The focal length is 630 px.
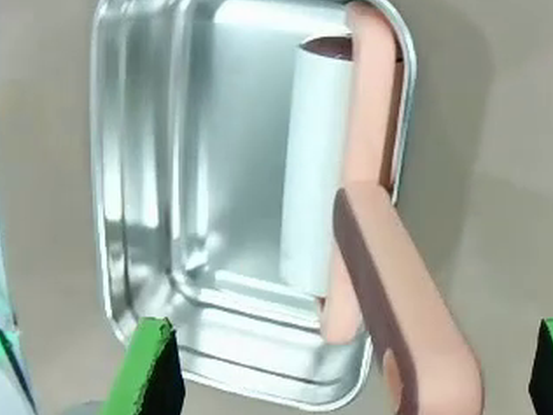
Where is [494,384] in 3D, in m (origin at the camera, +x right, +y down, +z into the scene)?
(0.109, 0.092, 0.304)

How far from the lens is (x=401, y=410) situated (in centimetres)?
13.8

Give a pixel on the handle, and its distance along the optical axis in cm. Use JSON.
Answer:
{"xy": [405, 330], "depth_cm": 14.0}

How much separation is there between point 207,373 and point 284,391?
38 mm

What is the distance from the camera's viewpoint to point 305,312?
0.318m

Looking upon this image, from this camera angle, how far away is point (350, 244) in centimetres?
19.5

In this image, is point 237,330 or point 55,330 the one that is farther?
point 55,330

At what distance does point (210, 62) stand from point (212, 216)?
77 millimetres

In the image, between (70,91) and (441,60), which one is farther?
(70,91)

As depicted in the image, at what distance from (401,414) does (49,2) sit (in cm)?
27.3

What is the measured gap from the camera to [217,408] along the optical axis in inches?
14.68

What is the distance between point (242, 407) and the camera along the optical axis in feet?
1.198

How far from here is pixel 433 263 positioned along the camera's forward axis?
29.0cm

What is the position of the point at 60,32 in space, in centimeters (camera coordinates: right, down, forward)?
(-11.5, -8.9, 31.3)

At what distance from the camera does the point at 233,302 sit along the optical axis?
330 millimetres

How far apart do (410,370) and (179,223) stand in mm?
206

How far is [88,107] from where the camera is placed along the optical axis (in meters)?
0.324

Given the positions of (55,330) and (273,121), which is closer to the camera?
(273,121)
